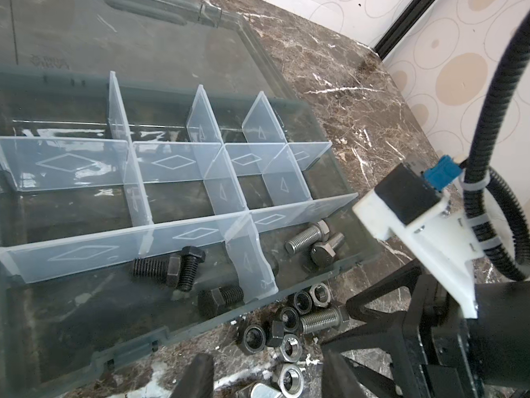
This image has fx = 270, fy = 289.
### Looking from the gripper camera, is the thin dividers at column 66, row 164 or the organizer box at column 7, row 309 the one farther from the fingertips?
thin dividers

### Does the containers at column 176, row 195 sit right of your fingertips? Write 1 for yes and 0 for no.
0

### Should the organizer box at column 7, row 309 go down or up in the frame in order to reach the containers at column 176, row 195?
up

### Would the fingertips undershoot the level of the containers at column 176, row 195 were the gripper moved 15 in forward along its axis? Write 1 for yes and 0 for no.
0

